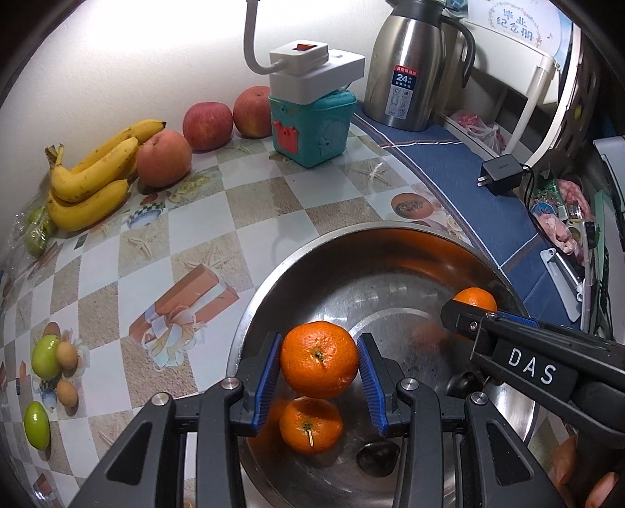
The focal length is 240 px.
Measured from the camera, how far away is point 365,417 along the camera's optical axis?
5.60 inches

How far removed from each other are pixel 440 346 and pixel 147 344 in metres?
0.24

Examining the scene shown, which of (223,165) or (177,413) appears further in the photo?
(223,165)

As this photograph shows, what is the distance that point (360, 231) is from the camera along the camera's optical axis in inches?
6.98

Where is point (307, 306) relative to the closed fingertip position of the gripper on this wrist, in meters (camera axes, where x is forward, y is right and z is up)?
(0.042, -0.007, 0.012)

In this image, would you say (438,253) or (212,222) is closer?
(438,253)

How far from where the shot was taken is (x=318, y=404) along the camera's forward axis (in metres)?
0.12

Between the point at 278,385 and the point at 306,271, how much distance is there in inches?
3.14

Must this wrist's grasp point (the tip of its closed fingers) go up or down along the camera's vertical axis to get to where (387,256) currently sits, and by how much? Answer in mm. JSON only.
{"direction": "up", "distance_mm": 50}

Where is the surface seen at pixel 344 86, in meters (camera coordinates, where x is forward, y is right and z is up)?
(0.201, 0.030, 0.206)

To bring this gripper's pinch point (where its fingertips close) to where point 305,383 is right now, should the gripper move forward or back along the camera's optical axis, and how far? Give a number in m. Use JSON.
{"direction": "back", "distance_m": 0.032}

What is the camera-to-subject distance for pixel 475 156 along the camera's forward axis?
0.34 metres

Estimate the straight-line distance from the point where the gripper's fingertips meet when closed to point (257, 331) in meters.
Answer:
0.04

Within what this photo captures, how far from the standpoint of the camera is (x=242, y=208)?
0.23 meters

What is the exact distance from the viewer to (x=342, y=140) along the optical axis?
260mm

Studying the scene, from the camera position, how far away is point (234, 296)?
180 mm

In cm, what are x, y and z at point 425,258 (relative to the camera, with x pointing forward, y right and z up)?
(19.1, 9.3, 1.4)

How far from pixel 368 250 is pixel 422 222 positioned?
0.301 ft

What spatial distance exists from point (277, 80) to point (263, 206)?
0.13 metres

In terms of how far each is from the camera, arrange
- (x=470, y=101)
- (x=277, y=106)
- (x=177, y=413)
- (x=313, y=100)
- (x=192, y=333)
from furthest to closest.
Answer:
(x=470, y=101)
(x=277, y=106)
(x=313, y=100)
(x=192, y=333)
(x=177, y=413)

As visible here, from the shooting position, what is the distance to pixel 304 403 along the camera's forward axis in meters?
0.12

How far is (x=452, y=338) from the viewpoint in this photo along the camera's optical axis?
172 mm

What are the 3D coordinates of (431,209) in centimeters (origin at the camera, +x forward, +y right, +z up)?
(24.2, 12.9, 7.4)

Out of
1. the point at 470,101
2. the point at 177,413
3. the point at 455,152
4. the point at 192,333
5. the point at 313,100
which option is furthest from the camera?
the point at 470,101

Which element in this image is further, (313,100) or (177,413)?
(313,100)

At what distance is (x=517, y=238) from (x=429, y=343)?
0.726ft

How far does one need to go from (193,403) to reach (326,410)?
80 mm
